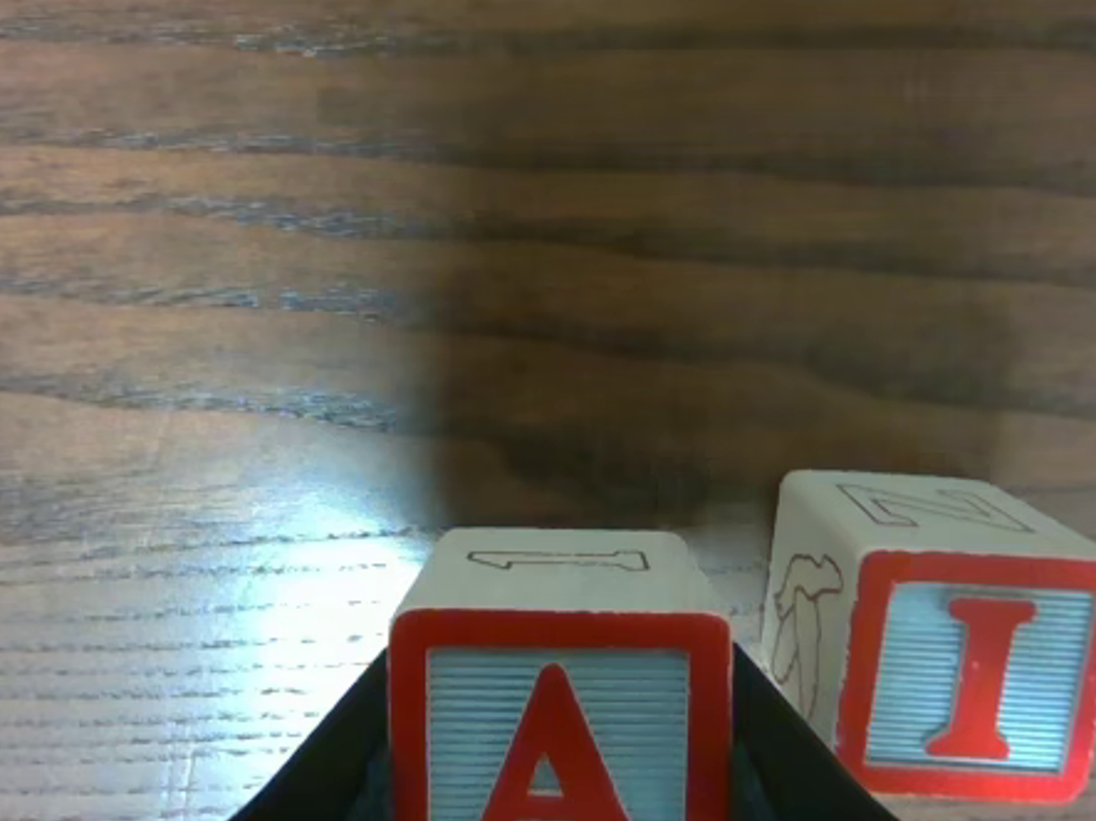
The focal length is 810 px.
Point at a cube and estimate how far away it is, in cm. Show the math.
Pixel: (562, 624)
Edges: (389, 694), (728, 694)
Size in pixels = 728 - 389 = 339 px
Actual size ≈ 3.1 cm
Distance = focal length × actual size / size in pixels = 810 × 3.1 / 339 = 7.4 cm
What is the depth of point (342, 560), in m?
0.12
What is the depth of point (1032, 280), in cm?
10.9
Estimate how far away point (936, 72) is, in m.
0.10
